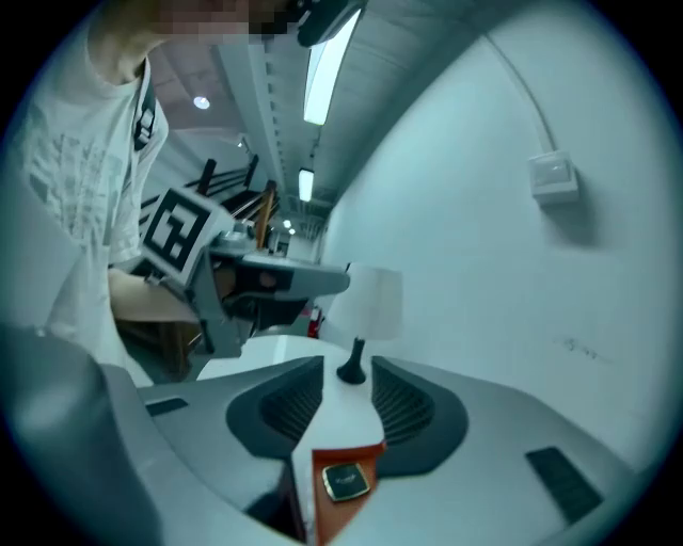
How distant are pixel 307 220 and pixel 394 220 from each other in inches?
141.07

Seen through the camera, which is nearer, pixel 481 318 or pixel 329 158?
pixel 481 318

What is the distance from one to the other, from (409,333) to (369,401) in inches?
9.37

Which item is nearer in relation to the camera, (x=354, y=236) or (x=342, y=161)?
(x=354, y=236)

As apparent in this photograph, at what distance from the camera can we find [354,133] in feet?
5.264

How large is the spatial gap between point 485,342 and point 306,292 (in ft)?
1.179

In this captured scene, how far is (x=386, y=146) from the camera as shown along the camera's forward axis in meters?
1.001

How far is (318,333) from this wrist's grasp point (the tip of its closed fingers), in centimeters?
202.6

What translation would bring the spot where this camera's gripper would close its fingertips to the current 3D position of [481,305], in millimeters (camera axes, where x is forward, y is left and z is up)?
(175, -301, -9)

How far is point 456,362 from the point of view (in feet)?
0.998

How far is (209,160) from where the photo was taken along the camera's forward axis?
2131 millimetres

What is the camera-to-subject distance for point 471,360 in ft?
0.888

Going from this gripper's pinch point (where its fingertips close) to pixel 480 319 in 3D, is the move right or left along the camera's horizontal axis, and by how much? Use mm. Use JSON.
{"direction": "right", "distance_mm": 297}

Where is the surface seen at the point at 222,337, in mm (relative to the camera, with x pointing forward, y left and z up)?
(122, 109, -55)

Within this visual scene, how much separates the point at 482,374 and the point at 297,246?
440.3 cm

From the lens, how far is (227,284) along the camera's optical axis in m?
0.114

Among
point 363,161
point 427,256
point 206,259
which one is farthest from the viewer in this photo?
point 363,161

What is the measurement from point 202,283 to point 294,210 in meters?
4.168

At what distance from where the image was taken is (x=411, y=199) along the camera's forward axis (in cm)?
61.8

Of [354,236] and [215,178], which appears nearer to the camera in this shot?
[354,236]

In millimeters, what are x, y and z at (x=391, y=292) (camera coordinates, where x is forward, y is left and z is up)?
(374, -112, -39)

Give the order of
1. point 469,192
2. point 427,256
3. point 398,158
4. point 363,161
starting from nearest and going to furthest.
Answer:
point 469,192, point 427,256, point 398,158, point 363,161

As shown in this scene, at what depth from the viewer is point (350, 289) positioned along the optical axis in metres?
0.391

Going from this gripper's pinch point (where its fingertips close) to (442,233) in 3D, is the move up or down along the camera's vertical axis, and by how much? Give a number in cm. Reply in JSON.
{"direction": "up", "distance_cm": 18.3}

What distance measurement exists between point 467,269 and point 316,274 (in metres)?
0.375

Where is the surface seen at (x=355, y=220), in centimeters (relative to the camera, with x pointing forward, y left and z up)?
(141.2, -11.1, 50.7)

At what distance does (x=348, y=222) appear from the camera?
5.467ft
